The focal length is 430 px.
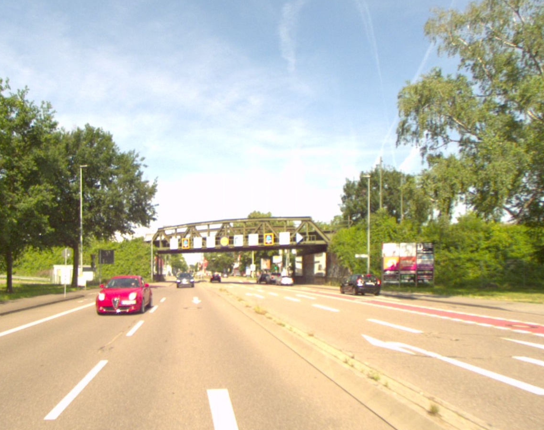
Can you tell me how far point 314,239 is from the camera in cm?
5678

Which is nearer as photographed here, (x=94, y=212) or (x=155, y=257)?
(x=94, y=212)

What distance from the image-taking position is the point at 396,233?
159ft

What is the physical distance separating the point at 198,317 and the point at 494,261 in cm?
3466

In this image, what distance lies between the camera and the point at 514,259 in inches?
1632

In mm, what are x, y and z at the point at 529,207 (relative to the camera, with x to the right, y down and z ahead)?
(13431, -161, 27088)

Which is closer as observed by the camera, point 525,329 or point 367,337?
point 367,337

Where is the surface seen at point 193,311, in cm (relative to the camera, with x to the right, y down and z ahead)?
(-327, 387, 1695)

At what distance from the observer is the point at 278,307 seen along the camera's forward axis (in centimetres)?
1867

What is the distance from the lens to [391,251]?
4007 centimetres

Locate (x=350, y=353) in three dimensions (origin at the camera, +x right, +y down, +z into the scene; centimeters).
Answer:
(144, 270, 859)

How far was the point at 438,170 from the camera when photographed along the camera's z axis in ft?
83.9

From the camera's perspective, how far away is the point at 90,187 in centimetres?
3936

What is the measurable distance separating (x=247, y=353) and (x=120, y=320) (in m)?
7.13

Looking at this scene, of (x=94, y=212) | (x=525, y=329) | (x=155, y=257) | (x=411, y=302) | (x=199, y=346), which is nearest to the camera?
(x=199, y=346)

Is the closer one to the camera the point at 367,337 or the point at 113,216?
the point at 367,337

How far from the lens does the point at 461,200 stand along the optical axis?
965 inches

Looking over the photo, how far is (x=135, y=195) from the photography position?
127 feet

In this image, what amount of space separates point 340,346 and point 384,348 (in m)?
0.87

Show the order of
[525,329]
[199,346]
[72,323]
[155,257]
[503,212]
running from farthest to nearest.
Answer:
[155,257] → [503,212] → [525,329] → [72,323] → [199,346]

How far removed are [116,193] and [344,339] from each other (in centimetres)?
2961

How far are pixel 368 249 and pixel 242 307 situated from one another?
33038mm

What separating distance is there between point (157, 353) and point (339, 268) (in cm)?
4224
